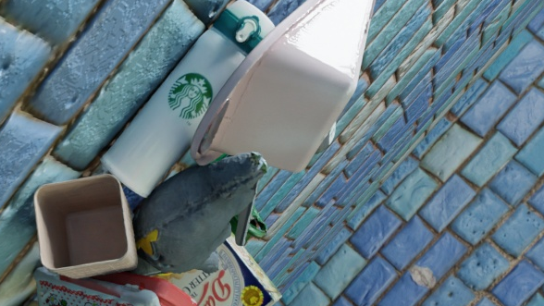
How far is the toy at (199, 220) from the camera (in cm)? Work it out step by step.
Edge pixels: (134, 212), (249, 212)
Real span ≈ 13.1 cm
Span in the image = 249 − 134 = 115 px
Focal length ≈ 850 px
Distance from the camera = focal length × real span / span in the image = 850 × 13.1 / 115 = 96.8 cm
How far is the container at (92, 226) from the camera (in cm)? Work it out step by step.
Edge pixels: (78, 178), (91, 277)
Real span ≈ 10.5 cm
Span in the image = √((91 − 78)² + (277 − 178)²) = 100 px
Distance from the camera = focal length × real span / span in the image = 850 × 10.5 / 100 = 89.2 cm
